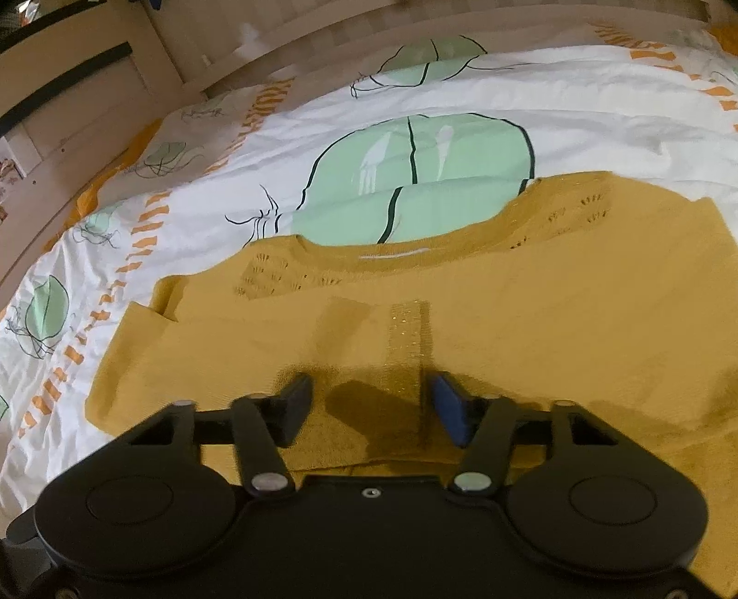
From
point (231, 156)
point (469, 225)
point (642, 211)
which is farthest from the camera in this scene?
point (231, 156)

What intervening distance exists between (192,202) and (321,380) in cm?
38.8

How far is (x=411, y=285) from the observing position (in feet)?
0.604

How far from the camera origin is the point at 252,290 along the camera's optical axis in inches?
9.75

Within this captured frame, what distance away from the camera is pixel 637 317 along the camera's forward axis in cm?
11.3

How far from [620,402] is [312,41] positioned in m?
1.081

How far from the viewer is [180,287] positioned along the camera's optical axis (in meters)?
0.288

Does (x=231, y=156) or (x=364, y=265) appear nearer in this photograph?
(x=364, y=265)

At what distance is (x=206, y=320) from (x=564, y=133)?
12.28 inches

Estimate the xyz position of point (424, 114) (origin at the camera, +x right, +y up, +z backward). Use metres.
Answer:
(0.053, 0.197, -0.322)

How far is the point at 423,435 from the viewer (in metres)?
0.127

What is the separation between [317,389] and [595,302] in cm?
13.4

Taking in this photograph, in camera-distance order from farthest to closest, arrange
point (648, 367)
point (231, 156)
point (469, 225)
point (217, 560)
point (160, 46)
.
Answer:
point (160, 46) → point (231, 156) → point (469, 225) → point (648, 367) → point (217, 560)

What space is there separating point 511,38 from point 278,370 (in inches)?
27.94

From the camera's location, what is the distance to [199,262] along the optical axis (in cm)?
32.8

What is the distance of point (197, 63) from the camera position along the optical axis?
87.3cm

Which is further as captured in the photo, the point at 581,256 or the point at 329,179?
the point at 329,179

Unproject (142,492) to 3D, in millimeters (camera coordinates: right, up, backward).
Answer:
(-42, -35, -45)

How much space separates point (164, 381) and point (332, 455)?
15.1 centimetres

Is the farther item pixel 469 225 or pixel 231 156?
pixel 231 156

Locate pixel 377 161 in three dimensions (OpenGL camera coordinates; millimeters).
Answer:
(3, 129, -297)

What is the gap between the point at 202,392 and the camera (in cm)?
18.9

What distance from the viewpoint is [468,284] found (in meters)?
0.169
